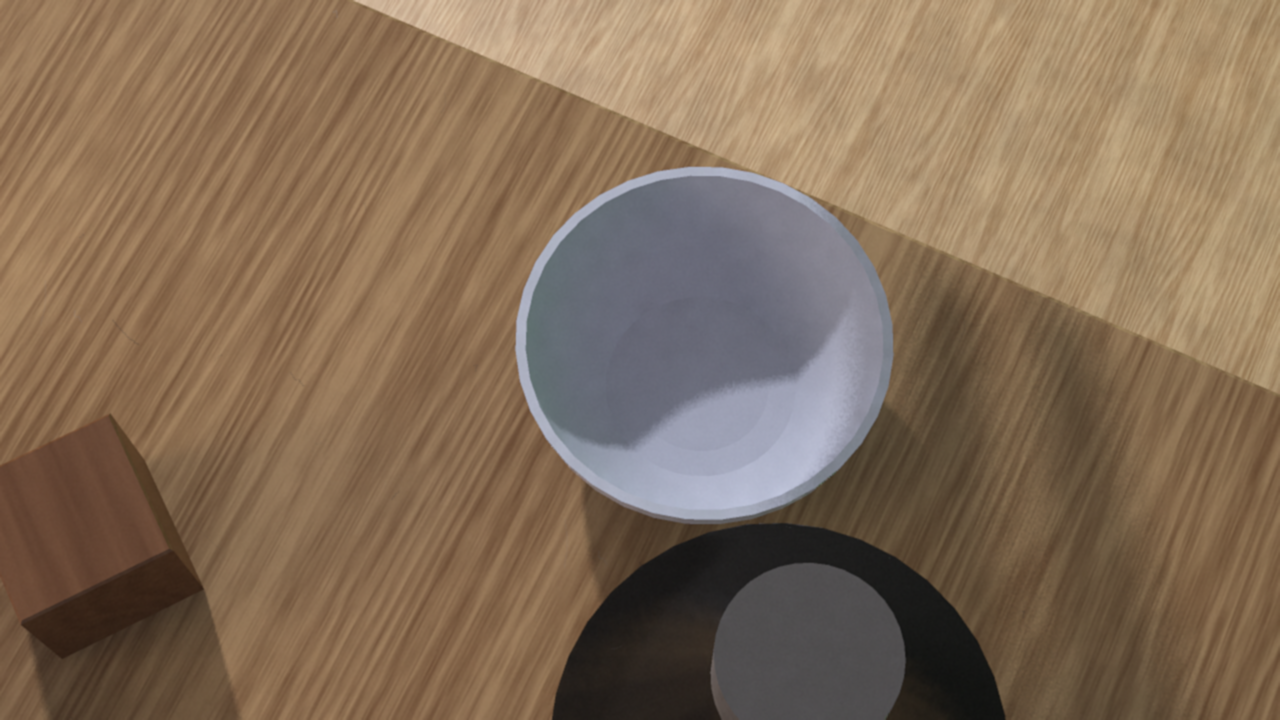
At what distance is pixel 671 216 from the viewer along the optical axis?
0.664 m

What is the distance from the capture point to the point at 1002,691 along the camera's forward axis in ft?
2.102

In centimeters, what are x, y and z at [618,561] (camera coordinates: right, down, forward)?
(-0.7, 6.3, 65.5)

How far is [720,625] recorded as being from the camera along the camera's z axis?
0.331 metres

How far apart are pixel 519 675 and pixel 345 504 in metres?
0.078

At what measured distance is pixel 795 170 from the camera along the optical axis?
1.621m

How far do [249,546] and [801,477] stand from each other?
0.173 m

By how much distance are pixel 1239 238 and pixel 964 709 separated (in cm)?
128.9

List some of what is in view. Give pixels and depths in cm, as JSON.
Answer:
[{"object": "bowl", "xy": [704, 344], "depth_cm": 67.6}]

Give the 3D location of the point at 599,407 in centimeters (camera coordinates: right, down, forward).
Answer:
(-1.3, 1.5, 66.4)

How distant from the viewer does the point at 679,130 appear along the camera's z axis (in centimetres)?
163.3

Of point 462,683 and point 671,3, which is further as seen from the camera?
point 671,3

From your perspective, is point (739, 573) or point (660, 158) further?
point (660, 158)

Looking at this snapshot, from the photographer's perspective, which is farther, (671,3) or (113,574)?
(671,3)

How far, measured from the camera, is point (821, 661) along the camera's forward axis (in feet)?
1.079

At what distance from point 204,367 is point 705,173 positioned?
0.174 m

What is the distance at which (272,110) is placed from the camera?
70.9cm

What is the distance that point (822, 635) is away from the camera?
330 mm
